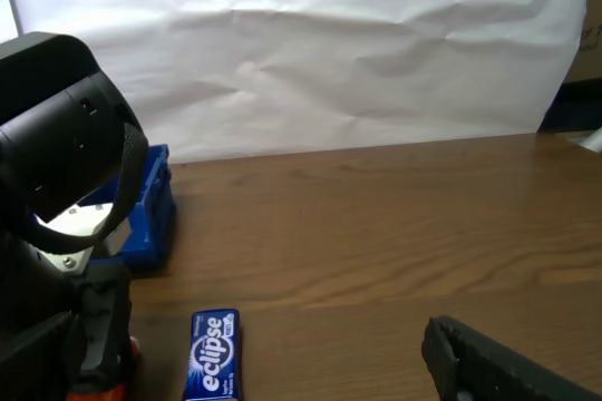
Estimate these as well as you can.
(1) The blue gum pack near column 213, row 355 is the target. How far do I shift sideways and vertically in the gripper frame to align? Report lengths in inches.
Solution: Left: 1.3 inches, down: 5.6 inches
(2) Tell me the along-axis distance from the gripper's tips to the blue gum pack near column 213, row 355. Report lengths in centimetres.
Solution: About 10.2 centimetres
